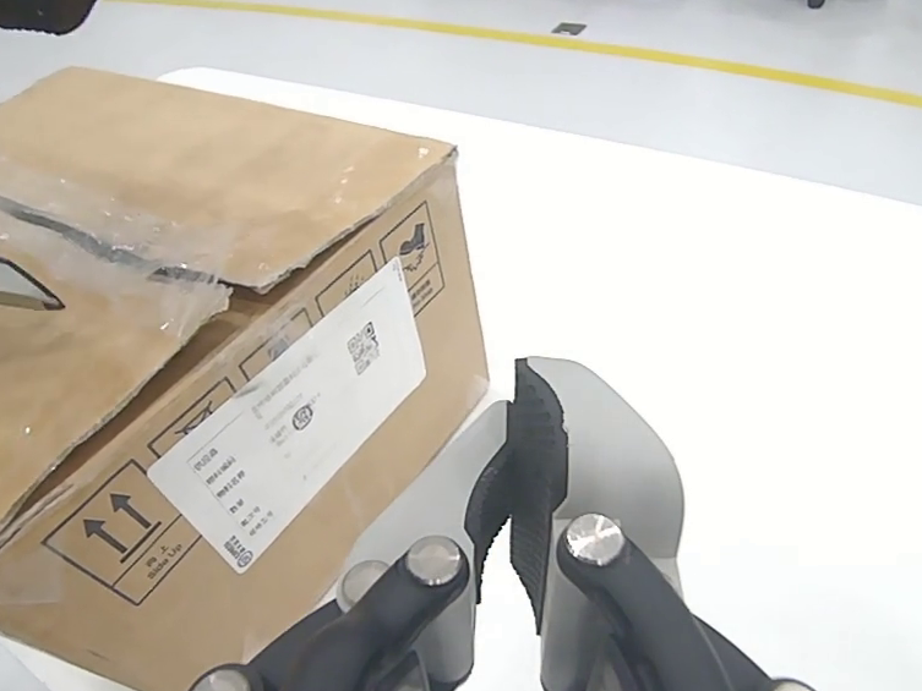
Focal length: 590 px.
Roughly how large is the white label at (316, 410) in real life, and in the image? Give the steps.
Actual size ≈ 12.7 cm
Endpoints: (192, 524), (414, 321)
Size in the image = sqrt((414 - 192)^2 + (524 - 321)^2) = 301 px
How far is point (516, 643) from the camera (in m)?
0.29
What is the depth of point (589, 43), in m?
2.17
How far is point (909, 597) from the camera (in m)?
0.29
